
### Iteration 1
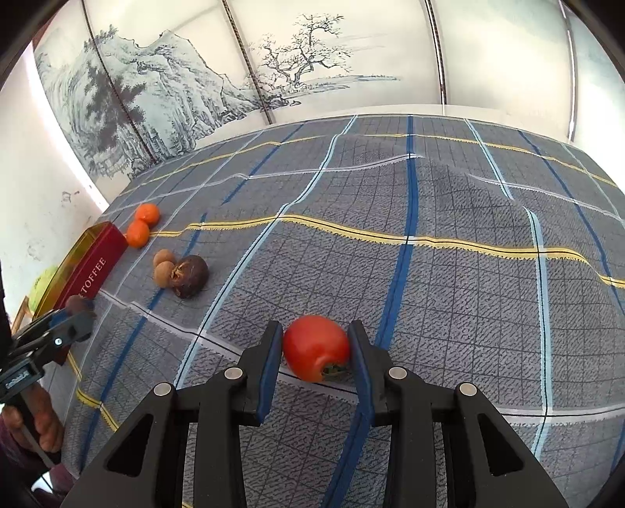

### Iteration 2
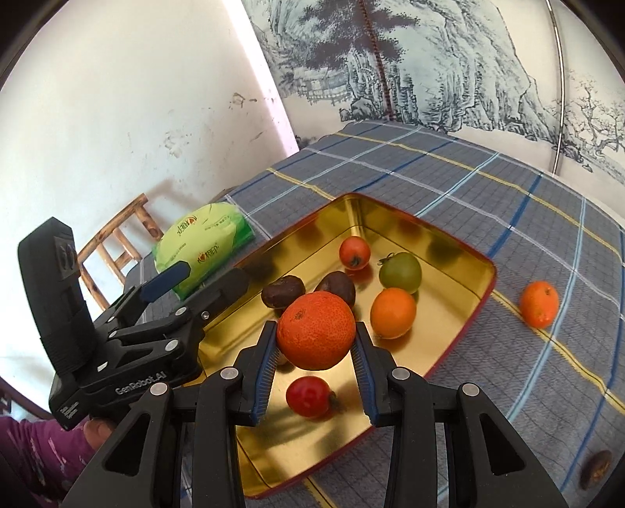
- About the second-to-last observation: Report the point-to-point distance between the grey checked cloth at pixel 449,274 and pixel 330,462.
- 12.5 cm
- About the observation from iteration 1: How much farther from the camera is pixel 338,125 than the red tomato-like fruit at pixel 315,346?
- 26.6 cm
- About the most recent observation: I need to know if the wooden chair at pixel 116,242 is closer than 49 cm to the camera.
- no
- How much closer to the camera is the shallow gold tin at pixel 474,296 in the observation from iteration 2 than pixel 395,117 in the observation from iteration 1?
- 16.5 cm
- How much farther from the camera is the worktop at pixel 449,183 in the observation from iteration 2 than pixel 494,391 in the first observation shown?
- 21.8 cm
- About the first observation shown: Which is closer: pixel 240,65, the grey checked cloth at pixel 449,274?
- the grey checked cloth at pixel 449,274
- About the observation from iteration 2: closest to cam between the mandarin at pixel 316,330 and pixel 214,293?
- the mandarin at pixel 316,330
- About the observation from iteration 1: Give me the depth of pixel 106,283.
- 24.5 cm
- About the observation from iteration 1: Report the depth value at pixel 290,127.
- 42.1 cm
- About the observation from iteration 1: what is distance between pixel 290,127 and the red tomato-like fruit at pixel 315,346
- 44.7 cm
